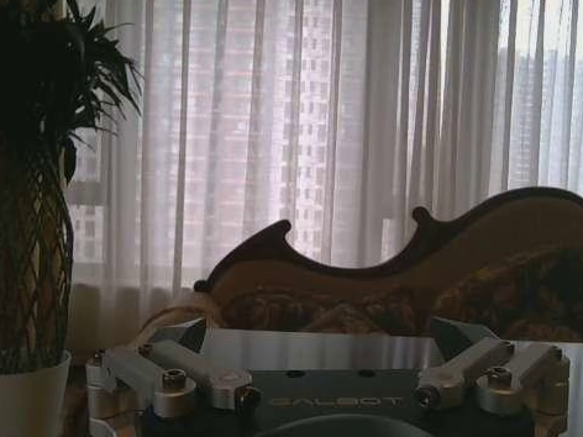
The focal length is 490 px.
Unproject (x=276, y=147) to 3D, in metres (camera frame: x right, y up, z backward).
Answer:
(-0.080, 0.363, -2.495)

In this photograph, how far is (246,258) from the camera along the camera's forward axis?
6.286 ft

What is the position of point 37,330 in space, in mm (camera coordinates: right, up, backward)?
(-1013, -446, -1940)

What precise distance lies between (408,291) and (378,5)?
60.30 inches

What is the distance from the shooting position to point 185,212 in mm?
2495

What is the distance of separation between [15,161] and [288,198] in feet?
4.091

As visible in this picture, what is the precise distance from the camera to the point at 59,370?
5.884 ft

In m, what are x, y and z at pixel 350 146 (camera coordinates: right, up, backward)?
(0.301, 0.372, -2.507)

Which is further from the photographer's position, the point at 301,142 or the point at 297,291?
the point at 301,142

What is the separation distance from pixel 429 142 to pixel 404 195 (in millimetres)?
305

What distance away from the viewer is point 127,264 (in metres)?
2.520

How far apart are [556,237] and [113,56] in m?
1.820

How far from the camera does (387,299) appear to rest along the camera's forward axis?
174.9 cm

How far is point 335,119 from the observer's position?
2492 mm

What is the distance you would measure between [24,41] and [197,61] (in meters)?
0.990

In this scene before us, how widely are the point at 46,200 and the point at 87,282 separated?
0.809m

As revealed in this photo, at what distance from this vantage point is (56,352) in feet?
6.060

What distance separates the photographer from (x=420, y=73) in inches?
98.73

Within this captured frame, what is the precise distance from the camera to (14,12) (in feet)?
5.396

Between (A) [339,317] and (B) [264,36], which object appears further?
(B) [264,36]
